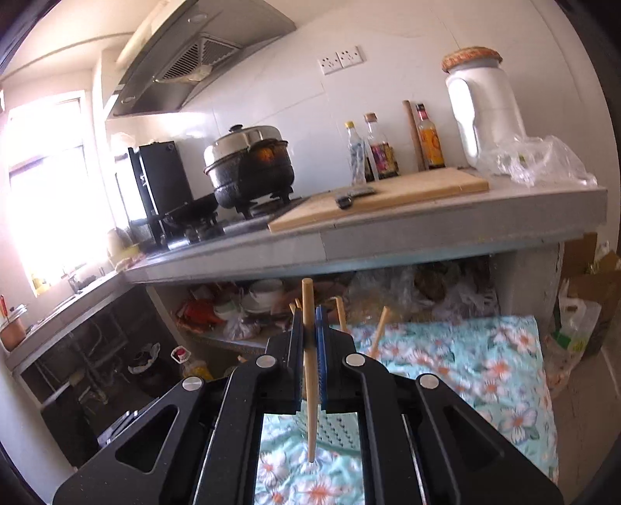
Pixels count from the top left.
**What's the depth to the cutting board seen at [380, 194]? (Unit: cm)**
42.8 centimeters

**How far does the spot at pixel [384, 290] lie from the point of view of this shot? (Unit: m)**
0.638 meters

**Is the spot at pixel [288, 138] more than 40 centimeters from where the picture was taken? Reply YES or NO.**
YES

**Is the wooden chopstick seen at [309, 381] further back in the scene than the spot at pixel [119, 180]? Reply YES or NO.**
NO

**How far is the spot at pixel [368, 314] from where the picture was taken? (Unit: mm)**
644 millimeters

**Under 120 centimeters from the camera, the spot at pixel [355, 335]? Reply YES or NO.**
YES

